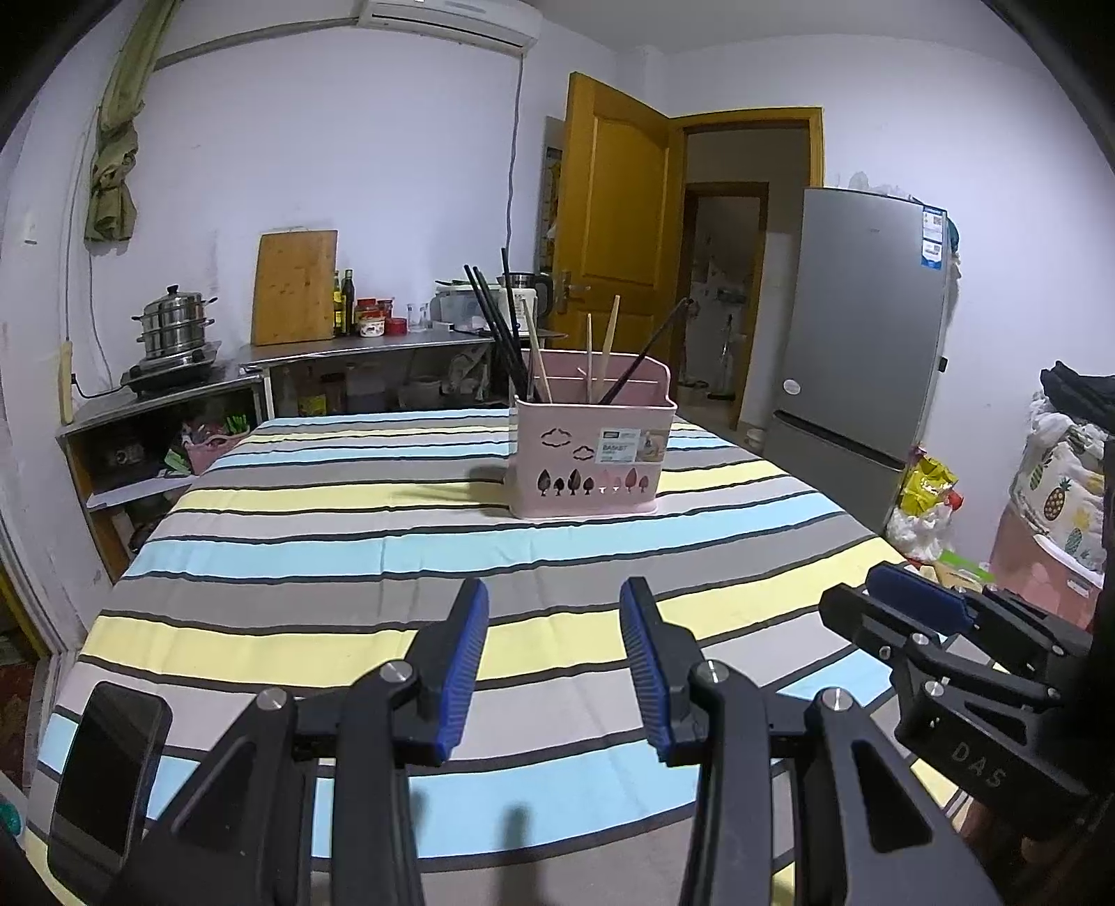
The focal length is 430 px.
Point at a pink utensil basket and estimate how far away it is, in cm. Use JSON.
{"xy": [578, 457], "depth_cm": 37.6}
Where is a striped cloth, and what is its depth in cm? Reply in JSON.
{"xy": [304, 558], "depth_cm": 29.5}
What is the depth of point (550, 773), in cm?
17.1
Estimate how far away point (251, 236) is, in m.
1.107
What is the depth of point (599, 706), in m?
0.210
